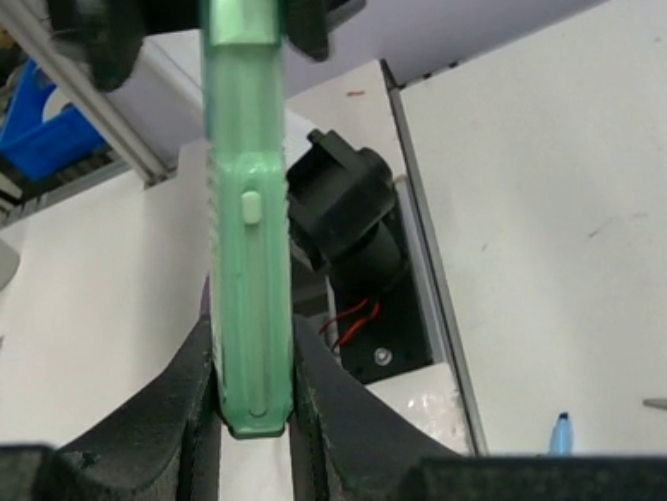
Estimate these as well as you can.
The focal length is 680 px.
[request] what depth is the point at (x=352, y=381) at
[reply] roughly 10.0 cm
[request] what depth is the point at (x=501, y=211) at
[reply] roughly 57.5 cm
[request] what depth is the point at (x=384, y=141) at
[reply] roughly 68.0 cm
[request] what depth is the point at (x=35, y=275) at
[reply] roughly 81.6 cm
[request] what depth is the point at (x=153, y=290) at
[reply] roughly 70.1 cm
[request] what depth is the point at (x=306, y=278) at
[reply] roughly 61.5 cm
